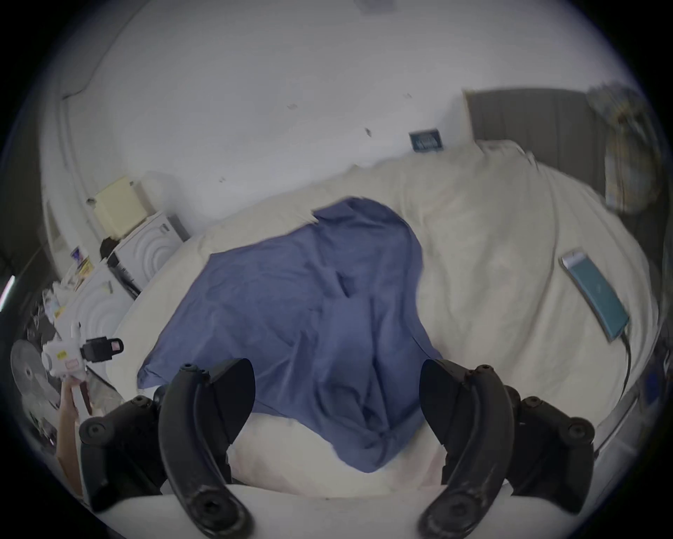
Which one's nearer, the point at 366,125 or the point at 262,174? point at 366,125
How much deeper does the point at 164,243 sit in the image than the point at 284,215 in cm? 42.4
Say whether the point at 204,202 is located less than 65 cm from the camera that shot this. No.
How far are the point at 284,215 and the point at 407,324 from each other in cm? 61.1
From where this photo was taken, how far away is the point at 407,324 in cm? 22.7
